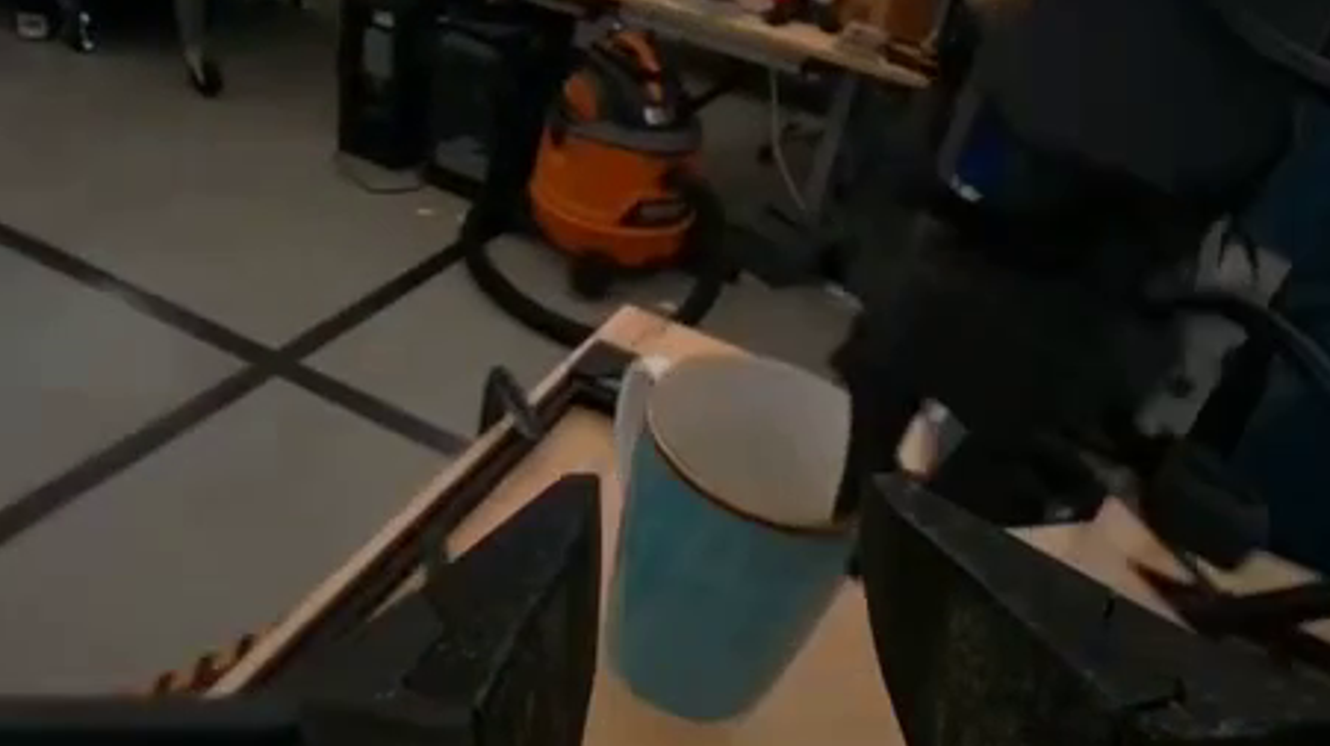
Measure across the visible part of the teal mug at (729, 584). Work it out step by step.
Actual size ≈ 15.1 cm
Edges: (723, 722), (740, 350)
Apparent size = √((740 - 723)² + (722 - 350)²) = 372 px
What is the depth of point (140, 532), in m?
1.683
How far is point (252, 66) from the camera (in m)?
3.630
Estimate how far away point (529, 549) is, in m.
0.084
